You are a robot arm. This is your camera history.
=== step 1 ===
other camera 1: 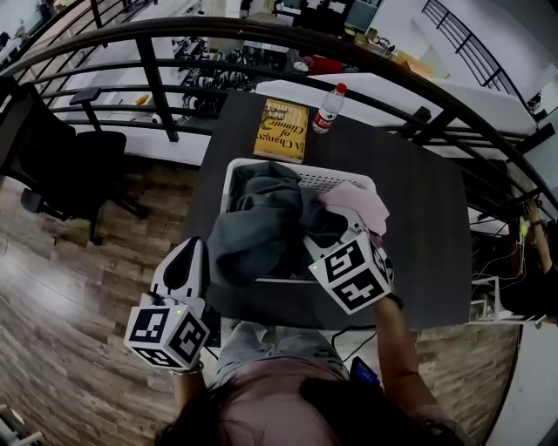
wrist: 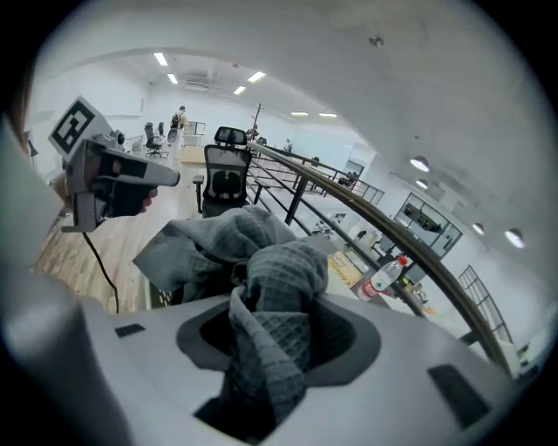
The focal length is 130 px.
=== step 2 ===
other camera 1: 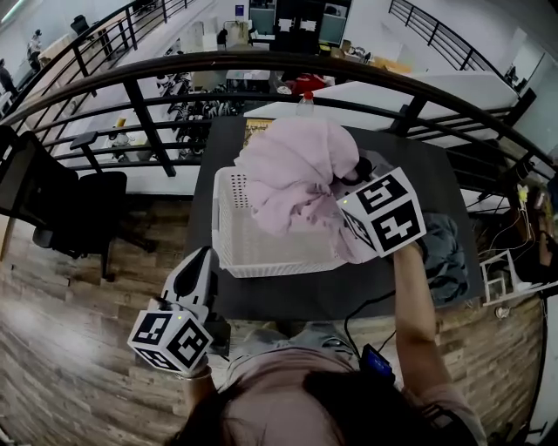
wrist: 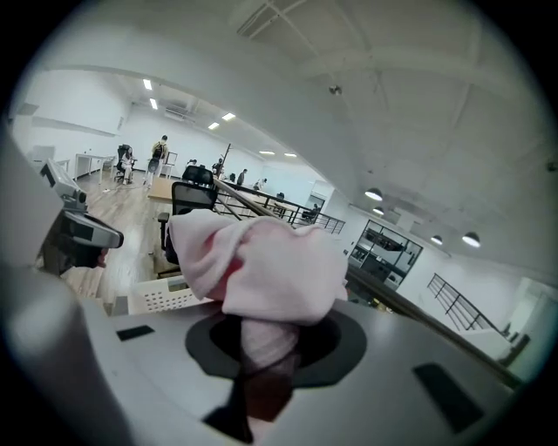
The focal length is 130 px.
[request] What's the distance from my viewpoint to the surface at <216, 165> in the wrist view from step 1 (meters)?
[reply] 1.24 m
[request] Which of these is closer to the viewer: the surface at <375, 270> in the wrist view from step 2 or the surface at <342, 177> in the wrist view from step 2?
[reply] The surface at <342, 177> in the wrist view from step 2
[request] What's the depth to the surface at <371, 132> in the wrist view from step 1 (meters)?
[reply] 2.69 m
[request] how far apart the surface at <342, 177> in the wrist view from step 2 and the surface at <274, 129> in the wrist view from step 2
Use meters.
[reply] 3.29 m
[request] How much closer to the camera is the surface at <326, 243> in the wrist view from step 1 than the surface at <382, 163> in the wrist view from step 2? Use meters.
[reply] 2.50 m
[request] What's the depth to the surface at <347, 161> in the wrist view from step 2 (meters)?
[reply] 3.81 m
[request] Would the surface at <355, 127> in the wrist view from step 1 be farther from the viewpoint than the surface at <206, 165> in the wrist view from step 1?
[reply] Yes
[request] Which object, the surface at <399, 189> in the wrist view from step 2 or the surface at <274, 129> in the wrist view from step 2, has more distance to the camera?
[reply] The surface at <399, 189> in the wrist view from step 2
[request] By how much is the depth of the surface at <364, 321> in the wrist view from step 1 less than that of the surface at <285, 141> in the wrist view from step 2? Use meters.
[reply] 2.44 m
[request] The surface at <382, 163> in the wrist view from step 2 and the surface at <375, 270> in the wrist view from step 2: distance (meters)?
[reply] 5.91 m
